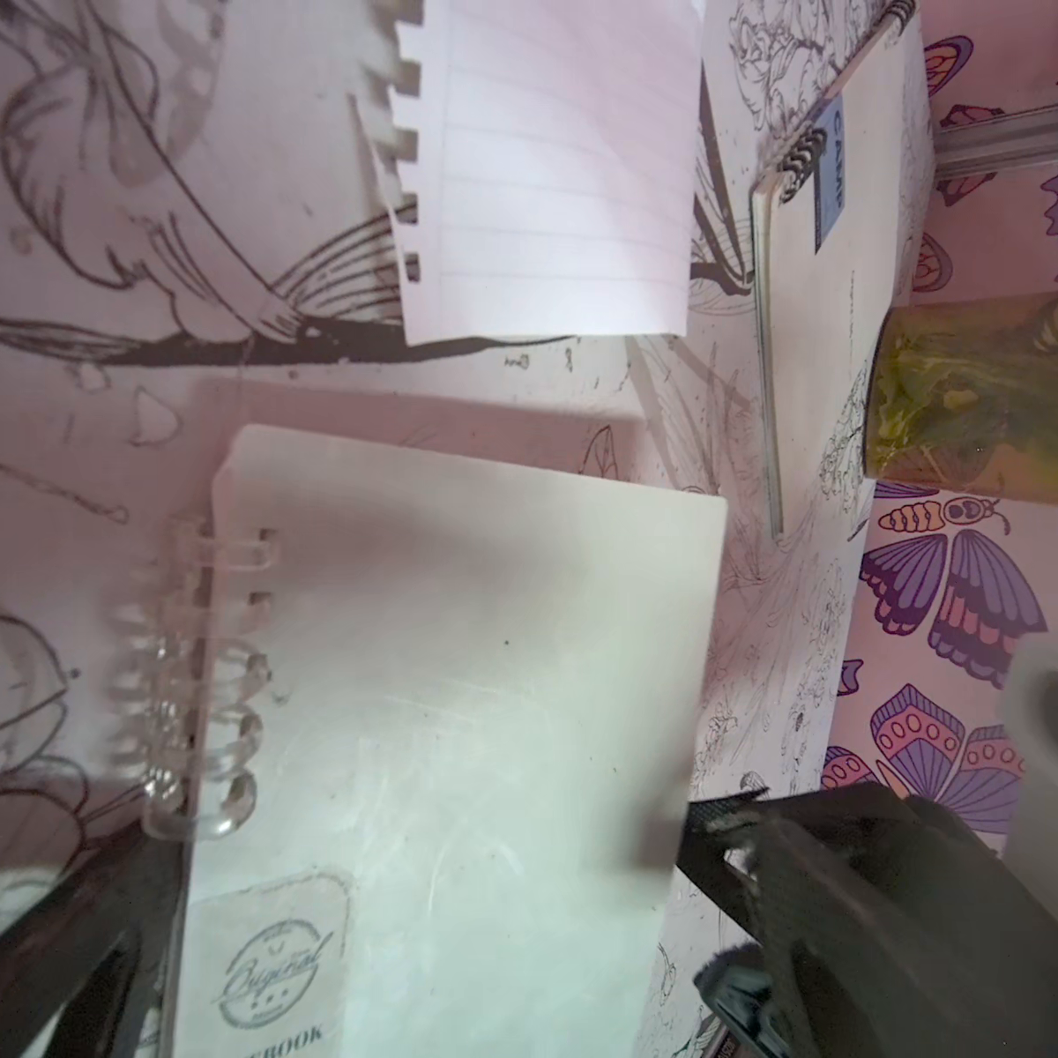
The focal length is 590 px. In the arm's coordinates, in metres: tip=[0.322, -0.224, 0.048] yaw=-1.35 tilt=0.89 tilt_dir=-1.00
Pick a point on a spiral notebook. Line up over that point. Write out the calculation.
Spiral notebook: at (435, 721)
Where the gripper would land: (358, 781)
Error right in the picture ≈ 0.017 m
Error up in the picture ≈ 0.006 m
Picture right, in the arm's axes = (cos(yaw), sin(yaw)) = (cos(-1.35), sin(-1.35)) = (0.219, -0.976)
Picture up, in the arm's axes = (-sin(yaw), cos(yaw)) = (0.976, 0.219)
Move = error right × picture right + error up × picture up = 0.017 × (0.219, -0.976) + 0.006 × (0.976, 0.219) = (0.010, -0.015) m
New position = tip + move = (0.322, -0.224) + (0.010, -0.015) = (0.332, -0.239) m
Distance to move = √(0.010² + (-0.015)²) = 0.018 m
Lined up to begin with (within 0.02 m)? 0.018 < 0.02, so yes
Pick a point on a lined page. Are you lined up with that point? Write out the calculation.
Lined page: at (546, 178)
Where the gripper would land: (358, 781)
Error right in the picture ≈ 0.059 m
Error up in the picture ≈ 0.113 m
Picture right, in the arm's axes = (cos(yaw), sin(yaw)) = (cos(-1.35), sin(-1.35)) = (0.219, -0.976)
Picture up, in the arm's axes = (-sin(yaw), cos(yaw)) = (0.976, 0.219)
Move = error right × picture right + error up × picture up = 0.059 × (0.219, -0.976) + 0.113 × (0.976, 0.219) = (0.123, -0.033) m
New position = tip + move = (0.322, -0.224) + (0.123, -0.033) = (0.445, -0.257) m
Distance to move = √(0.123² + (-0.033)²) = 0.127 m
Lined up (within 0.02 m)? 0.127 ≥ 0.02, so no
